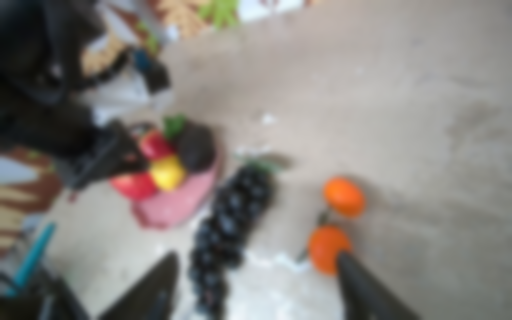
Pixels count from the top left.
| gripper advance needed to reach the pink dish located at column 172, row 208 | 18 cm |
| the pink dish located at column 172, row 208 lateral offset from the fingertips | Left 14 cm |
